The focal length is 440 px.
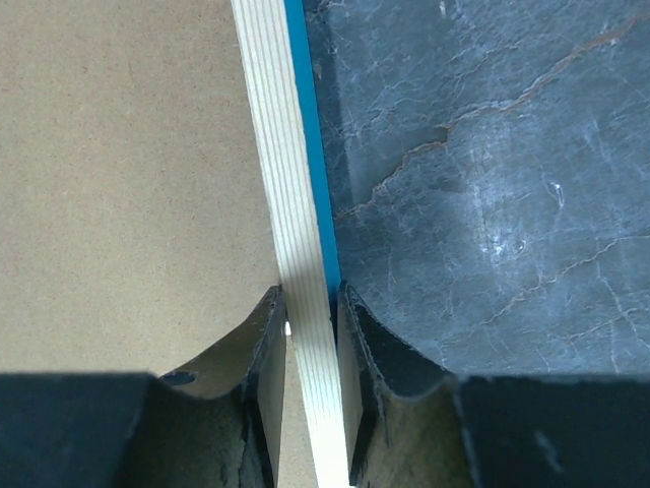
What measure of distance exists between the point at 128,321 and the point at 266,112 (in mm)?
100

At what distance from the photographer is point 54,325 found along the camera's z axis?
0.178 metres

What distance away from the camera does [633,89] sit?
121 millimetres

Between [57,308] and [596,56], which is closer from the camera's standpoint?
[596,56]

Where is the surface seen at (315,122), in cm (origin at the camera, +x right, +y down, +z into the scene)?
(-0.3, -3.7, 13.5)

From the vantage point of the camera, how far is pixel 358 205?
14.7 centimetres

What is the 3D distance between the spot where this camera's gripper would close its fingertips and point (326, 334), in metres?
0.014

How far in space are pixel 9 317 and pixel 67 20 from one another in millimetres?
123

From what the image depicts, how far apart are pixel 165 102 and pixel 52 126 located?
0.044 metres

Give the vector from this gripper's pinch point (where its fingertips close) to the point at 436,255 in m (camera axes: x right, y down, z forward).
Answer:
(0.041, -0.013, -0.002)

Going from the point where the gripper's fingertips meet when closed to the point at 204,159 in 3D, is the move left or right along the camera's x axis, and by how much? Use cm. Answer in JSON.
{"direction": "left", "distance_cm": 3.5}

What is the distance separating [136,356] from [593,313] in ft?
0.550

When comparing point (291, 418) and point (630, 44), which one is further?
point (291, 418)

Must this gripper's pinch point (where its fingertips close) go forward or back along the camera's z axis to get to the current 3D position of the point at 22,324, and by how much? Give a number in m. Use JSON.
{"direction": "forward", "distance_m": 0.032}

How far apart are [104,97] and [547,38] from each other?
13.6cm

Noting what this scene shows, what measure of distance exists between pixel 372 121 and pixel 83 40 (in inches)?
3.75

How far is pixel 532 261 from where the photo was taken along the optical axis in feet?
0.463

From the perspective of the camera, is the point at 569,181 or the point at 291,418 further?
the point at 291,418

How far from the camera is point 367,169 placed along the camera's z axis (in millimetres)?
142

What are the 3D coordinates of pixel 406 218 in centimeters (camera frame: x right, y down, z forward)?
(2.7, -0.9, 14.5)

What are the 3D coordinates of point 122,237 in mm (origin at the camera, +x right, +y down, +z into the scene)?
(-74, -2, 158)

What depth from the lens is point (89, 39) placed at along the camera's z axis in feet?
0.450

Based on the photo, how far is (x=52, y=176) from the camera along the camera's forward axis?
0.155 metres

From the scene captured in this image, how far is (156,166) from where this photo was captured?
0.480 ft

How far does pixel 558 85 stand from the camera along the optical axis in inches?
4.89
